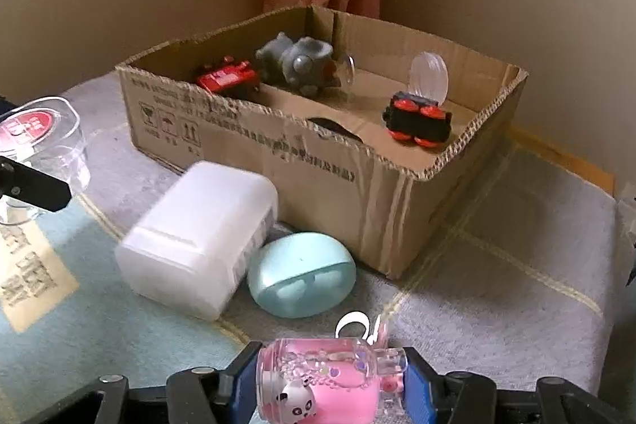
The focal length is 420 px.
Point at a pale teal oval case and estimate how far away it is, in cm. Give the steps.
Location: (301, 277)
Edge pixels: (249, 291), (353, 259)
Span in the image = √((353 − 249)² + (291 − 259)²) = 109 px
Actual span ≈ 5.8 cm
Depth = focal length × actual span ÷ span in the image = 420 × 5.8 ÷ 109 = 22.3 cm
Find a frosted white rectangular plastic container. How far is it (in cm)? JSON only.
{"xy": [197, 236], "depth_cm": 20.6}
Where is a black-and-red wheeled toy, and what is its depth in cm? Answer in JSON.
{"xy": [417, 122], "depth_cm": 30.0}
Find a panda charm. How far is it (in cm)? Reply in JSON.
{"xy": [316, 390], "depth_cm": 11.9}
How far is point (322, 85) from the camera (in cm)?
35.9
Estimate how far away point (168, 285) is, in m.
0.207
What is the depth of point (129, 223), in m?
0.266
